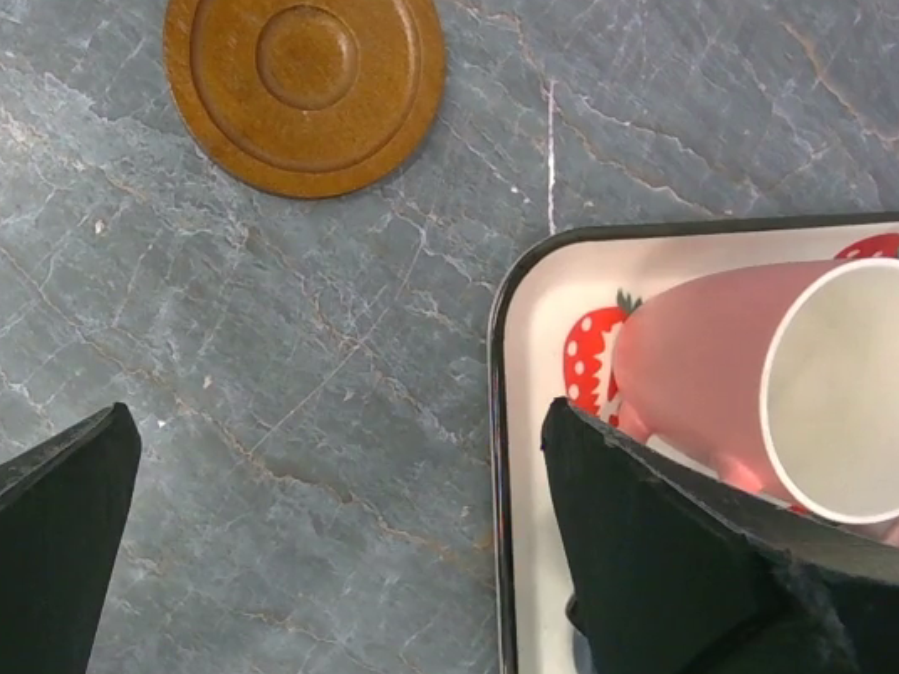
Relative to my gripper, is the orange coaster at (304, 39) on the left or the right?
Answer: left
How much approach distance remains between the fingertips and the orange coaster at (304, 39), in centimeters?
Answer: 18.9
